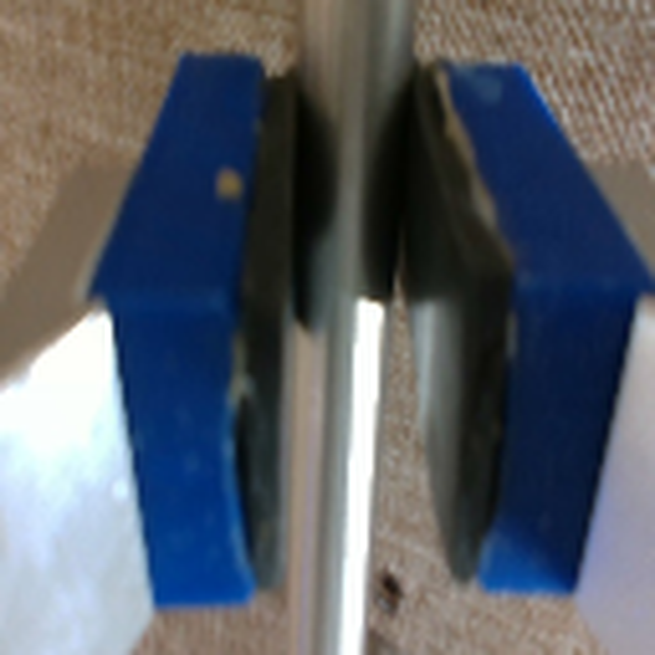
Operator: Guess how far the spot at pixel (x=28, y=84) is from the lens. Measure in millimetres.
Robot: 279 millimetres from the camera.
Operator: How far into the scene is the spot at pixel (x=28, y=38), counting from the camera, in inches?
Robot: Somewhere near 10.6 inches.
